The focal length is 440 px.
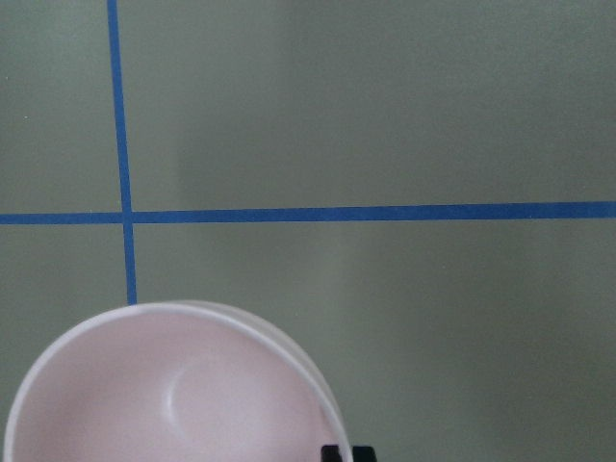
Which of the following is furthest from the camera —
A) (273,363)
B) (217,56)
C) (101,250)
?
(101,250)

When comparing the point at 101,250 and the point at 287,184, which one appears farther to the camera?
the point at 101,250

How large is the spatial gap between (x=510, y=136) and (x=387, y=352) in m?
0.168

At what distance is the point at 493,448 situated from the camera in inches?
11.77

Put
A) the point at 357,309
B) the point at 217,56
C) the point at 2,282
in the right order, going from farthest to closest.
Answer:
the point at 2,282
the point at 217,56
the point at 357,309

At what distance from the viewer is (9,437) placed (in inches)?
6.43

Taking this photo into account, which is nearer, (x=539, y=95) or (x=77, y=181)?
(x=539, y=95)

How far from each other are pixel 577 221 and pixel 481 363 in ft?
0.359

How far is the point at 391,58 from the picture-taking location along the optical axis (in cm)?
30.1

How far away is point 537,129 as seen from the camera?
27.5cm

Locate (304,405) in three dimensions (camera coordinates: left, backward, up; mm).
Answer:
(2, -194, -77)

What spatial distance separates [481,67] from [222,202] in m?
0.208

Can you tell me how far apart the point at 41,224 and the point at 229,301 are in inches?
8.12

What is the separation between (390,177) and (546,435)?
0.197 meters

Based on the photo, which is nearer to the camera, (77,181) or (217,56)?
(217,56)

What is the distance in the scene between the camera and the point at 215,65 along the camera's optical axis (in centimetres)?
34.4

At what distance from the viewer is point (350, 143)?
0.314 metres

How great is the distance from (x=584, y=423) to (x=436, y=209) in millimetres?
164

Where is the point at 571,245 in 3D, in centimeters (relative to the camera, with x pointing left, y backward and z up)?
(-16.3, -27.5, -1.0)

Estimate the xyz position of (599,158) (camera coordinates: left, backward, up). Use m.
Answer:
(-0.175, -0.266, 0.043)

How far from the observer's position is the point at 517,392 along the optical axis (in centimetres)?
29.1

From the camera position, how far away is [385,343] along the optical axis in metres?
0.317

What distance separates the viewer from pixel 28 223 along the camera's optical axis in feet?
1.386
